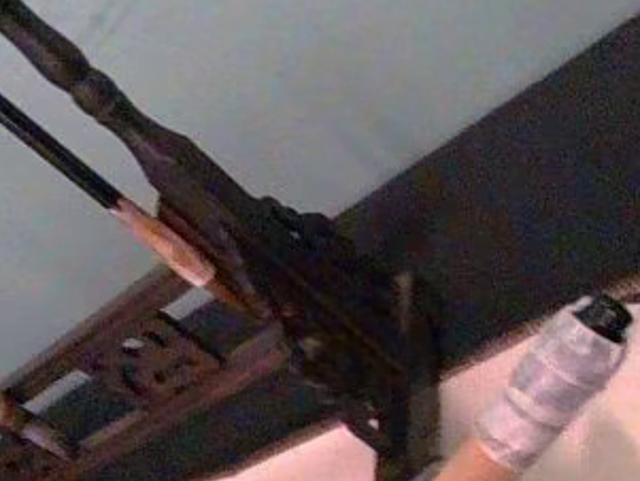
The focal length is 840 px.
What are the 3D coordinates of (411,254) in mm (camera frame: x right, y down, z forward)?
(41, 7, 384)

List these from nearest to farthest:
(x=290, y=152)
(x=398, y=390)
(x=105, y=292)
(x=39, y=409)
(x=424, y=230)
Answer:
(x=398, y=390) < (x=424, y=230) < (x=290, y=152) < (x=105, y=292) < (x=39, y=409)

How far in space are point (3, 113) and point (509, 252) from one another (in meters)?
0.196

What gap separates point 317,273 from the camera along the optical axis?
28.4cm

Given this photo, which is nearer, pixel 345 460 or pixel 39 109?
pixel 345 460

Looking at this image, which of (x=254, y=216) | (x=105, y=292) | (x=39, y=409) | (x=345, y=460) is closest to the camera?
(x=254, y=216)

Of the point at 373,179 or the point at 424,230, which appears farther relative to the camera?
the point at 373,179

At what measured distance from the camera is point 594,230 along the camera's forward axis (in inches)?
12.13

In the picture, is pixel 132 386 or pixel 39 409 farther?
pixel 39 409

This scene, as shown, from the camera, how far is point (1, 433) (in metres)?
0.354

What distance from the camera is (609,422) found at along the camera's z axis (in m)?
0.244

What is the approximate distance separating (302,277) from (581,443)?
10.0 cm

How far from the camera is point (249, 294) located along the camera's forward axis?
0.266 meters

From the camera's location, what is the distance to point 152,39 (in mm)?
415

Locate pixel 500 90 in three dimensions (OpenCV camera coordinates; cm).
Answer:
(8.8, -7.3, 41.5)

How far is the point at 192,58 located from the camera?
0.420m

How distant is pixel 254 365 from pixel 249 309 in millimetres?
36

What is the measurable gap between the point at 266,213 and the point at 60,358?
10.7 cm

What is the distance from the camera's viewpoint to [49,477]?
0.368 meters

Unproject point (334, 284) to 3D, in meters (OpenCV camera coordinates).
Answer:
(0.005, 0.015, 0.290)

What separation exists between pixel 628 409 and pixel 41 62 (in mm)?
194

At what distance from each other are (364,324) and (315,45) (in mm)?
171

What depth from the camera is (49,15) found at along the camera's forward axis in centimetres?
41.2
